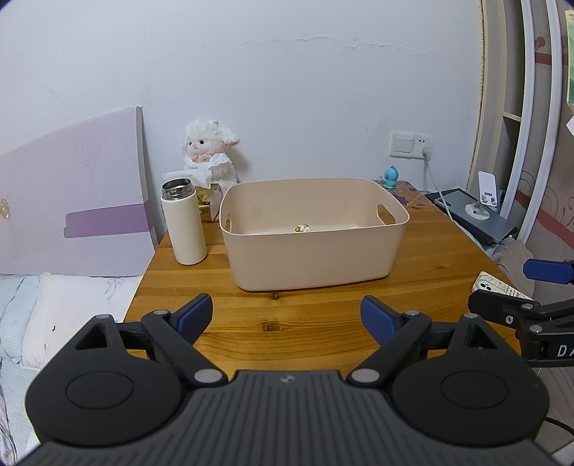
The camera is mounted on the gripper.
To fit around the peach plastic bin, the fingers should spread 10.6 inches.
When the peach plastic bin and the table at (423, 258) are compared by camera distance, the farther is the table.
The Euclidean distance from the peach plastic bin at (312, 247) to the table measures 10.8 inches.
